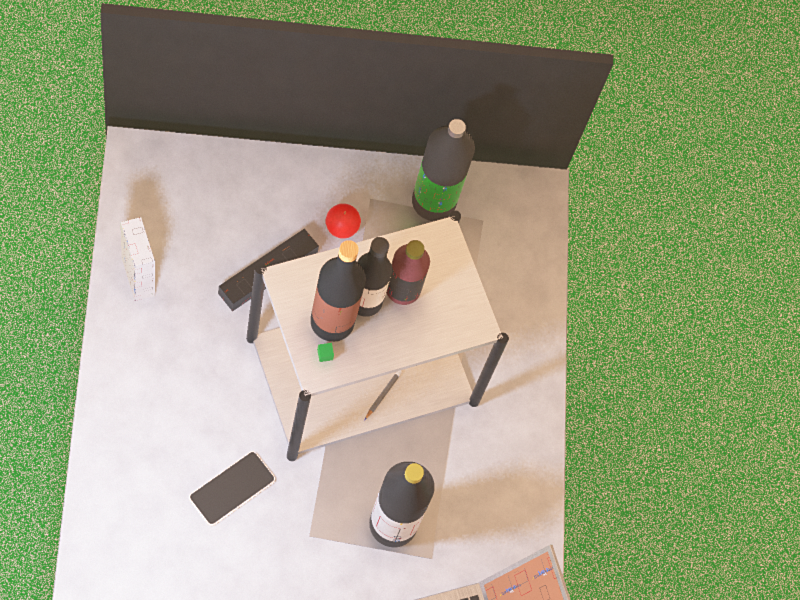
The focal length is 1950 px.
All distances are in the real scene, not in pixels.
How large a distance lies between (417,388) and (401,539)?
0.999 feet

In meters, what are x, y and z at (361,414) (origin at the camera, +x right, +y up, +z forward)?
(-0.071, -0.211, 3.597)

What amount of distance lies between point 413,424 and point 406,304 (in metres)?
0.349

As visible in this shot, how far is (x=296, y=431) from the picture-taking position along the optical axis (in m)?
3.407

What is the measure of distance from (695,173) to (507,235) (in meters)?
1.134

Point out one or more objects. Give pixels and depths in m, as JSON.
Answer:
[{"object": "box", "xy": [285, 251], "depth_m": 3.679}]

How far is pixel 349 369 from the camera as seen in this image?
10.802ft

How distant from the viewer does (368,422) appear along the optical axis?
359.2cm

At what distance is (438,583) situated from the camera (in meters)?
3.508

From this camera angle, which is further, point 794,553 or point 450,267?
point 794,553

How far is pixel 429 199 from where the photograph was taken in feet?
12.149

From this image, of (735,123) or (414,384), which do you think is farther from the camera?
(735,123)

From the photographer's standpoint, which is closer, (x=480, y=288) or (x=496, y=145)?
(x=480, y=288)

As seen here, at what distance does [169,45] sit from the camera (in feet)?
11.684

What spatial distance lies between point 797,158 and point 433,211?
4.724 feet

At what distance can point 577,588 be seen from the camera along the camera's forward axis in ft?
14.257

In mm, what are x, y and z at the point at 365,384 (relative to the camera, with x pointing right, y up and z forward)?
(-64, -157, 3620)

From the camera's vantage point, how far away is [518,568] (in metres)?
3.436
